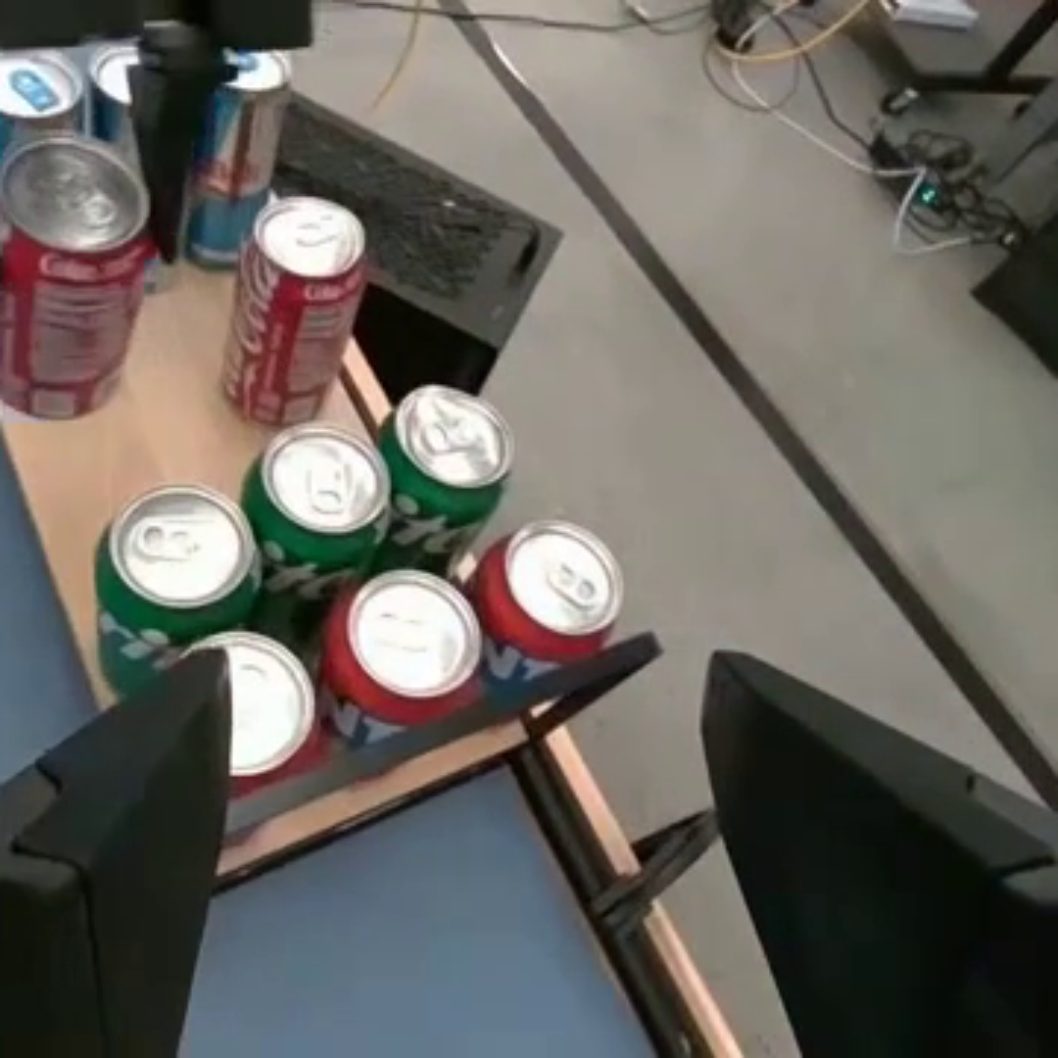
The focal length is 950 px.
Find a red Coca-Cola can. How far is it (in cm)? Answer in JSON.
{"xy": [304, 254], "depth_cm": 46.8}
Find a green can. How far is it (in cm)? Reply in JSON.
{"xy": [180, 574], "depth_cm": 36.5}
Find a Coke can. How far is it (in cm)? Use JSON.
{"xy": [545, 577], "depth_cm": 41.0}
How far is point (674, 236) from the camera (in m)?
2.213
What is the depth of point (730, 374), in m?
2.016
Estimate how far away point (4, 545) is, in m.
0.527
